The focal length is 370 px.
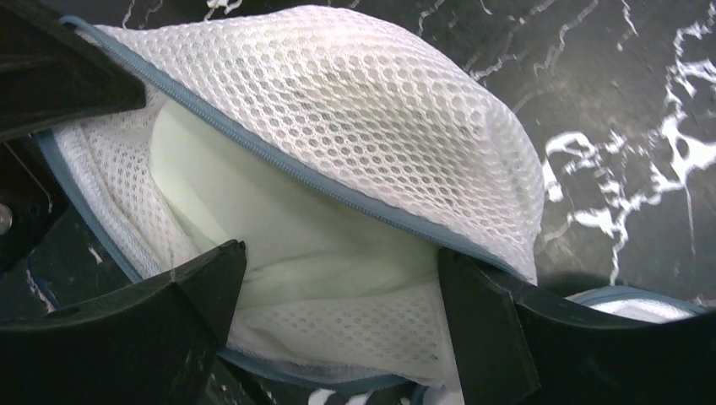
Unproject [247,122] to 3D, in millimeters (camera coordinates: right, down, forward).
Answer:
(-33, -25, 110)

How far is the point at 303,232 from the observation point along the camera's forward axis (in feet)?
0.458

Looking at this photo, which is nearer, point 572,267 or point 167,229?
point 167,229

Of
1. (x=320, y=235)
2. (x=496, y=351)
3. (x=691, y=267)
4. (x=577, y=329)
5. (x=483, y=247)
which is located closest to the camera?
(x=577, y=329)

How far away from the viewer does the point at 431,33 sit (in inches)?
7.59

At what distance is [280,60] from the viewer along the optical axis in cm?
11.1

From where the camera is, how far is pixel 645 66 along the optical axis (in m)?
0.174

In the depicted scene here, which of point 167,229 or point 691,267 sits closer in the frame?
point 167,229

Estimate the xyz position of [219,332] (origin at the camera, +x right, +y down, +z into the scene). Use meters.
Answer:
(-0.046, 0.042, 0.121)

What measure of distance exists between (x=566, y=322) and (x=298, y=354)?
0.357 ft

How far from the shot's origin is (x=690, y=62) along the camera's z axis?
0.170m

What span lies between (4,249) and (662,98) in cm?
38.9

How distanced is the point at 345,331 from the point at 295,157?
0.230ft

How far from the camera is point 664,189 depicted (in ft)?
0.560

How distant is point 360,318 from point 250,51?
100mm

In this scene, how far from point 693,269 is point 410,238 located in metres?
0.141

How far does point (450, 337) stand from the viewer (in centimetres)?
13.1

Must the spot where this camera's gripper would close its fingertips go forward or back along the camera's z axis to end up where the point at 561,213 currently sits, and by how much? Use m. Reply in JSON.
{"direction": "forward", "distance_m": 0.029}

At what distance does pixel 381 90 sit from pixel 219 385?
194 mm

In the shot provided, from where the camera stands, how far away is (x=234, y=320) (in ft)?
0.484

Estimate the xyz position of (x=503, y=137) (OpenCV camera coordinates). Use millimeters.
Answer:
(46, -22, 116)

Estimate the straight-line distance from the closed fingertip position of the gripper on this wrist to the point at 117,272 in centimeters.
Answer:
16.5

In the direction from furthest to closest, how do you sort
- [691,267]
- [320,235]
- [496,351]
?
[691,267], [320,235], [496,351]

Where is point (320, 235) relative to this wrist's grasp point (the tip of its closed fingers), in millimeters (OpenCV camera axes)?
(-7, -6, -11)

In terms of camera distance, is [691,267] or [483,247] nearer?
[483,247]

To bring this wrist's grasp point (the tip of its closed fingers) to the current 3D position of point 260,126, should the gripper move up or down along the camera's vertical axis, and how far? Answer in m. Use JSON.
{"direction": "up", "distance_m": 0.042}

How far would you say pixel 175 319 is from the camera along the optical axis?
0.091 meters
